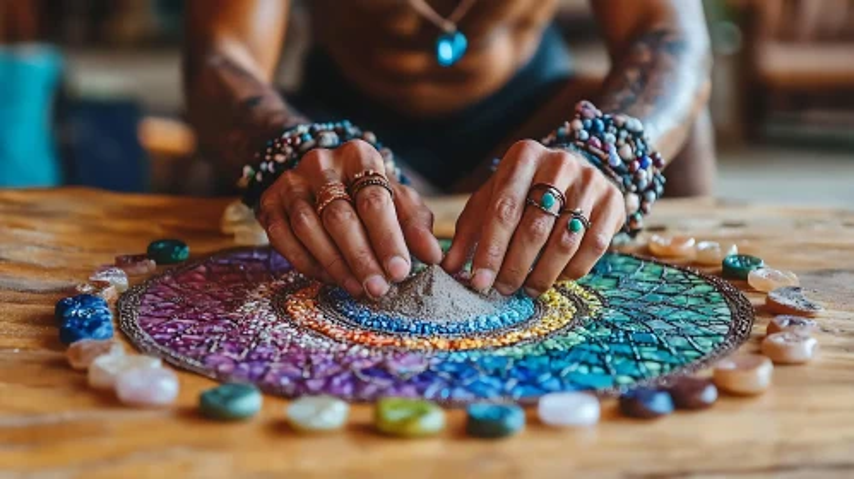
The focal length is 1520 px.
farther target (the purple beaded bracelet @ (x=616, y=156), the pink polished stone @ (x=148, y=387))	the purple beaded bracelet
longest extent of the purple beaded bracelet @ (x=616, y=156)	9.1cm
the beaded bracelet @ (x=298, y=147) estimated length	10.2cm
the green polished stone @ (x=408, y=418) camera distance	82.3cm
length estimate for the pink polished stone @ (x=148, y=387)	3.4cm
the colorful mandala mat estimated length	39.1cm
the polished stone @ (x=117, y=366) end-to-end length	4.2cm
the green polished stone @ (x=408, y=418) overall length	3.7cm
